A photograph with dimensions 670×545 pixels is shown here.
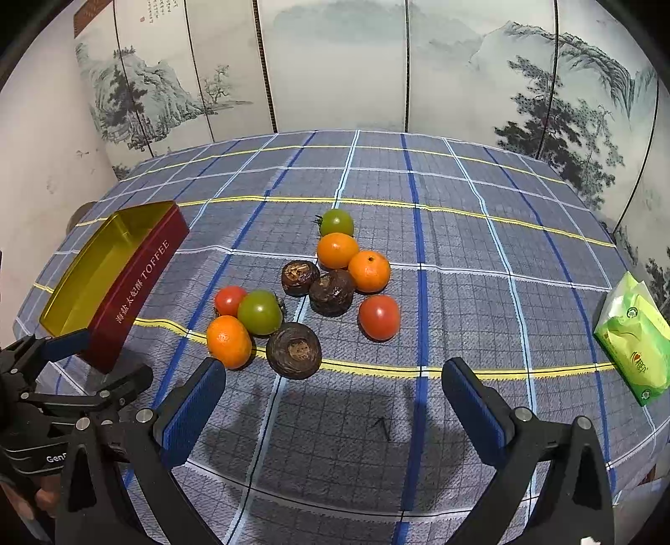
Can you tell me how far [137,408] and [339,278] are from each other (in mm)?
216

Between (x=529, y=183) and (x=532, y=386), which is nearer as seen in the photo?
(x=532, y=386)

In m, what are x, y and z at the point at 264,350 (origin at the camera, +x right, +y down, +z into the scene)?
(-0.057, 0.054, 0.202)

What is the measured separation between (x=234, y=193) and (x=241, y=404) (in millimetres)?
327

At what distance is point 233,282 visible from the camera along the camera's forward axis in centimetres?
25.2

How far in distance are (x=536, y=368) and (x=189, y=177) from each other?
644mm

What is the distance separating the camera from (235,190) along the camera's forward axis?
0.38 meters

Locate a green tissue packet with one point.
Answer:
(637, 340)

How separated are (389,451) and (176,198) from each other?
0.50 metres

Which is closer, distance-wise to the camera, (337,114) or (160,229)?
(160,229)

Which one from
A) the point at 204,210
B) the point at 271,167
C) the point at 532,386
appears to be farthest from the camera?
the point at 271,167

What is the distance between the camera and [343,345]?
0.20m

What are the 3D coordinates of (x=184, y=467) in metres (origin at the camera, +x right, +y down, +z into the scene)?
(-0.114, 0.140, 0.135)

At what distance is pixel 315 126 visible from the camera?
2.742 feet

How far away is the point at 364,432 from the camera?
15.6cm

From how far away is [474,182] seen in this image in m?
0.36

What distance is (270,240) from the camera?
0.956ft

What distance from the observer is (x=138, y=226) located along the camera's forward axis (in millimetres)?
333
